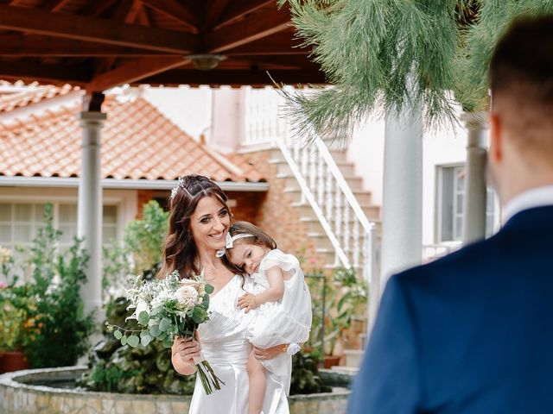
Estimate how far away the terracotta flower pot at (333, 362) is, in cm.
1288.3
